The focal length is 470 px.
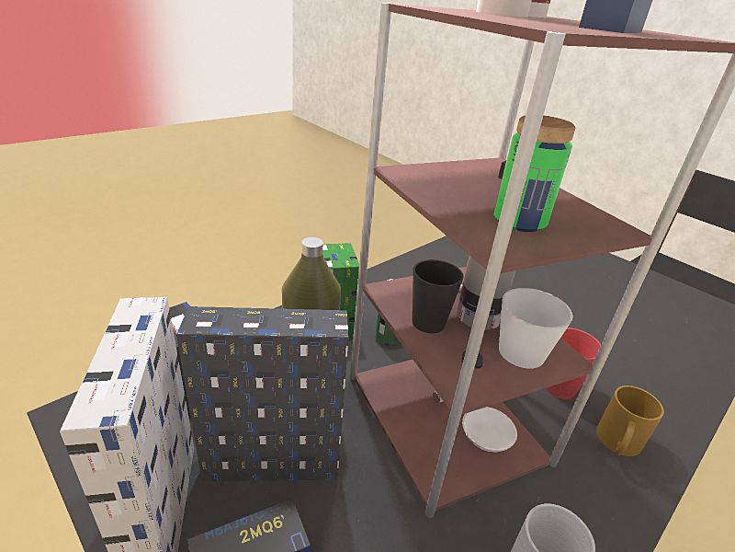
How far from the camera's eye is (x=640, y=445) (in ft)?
2.50

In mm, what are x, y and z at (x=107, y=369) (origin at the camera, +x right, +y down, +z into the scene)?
(-256, 92, 460)

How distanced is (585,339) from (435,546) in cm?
46.7

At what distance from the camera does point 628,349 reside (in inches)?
39.96

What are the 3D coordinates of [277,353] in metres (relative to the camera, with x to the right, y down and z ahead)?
(-0.107, 0.092, 0.554)

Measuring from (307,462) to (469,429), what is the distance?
27.5 centimetres

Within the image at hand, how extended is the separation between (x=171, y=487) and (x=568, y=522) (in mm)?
480

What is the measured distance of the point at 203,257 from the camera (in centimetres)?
266.2

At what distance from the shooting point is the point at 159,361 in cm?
52.4

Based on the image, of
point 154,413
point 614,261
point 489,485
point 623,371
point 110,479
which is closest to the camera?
point 110,479

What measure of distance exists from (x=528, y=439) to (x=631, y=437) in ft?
0.50

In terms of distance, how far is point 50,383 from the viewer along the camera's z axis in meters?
1.80

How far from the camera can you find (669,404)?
0.88m

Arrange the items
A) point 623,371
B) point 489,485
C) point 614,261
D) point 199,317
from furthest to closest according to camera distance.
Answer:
point 614,261, point 623,371, point 489,485, point 199,317

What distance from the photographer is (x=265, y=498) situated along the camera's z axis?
0.66 m

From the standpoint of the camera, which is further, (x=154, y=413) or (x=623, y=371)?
(x=623, y=371)

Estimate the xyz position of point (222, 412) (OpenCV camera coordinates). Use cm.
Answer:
(-18.6, 17.5, 60.2)

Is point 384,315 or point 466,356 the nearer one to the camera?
point 466,356

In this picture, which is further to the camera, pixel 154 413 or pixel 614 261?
pixel 614 261

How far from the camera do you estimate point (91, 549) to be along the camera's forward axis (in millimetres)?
585

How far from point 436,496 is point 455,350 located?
0.641ft

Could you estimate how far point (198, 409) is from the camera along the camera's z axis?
59.6 centimetres

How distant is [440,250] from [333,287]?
699 millimetres
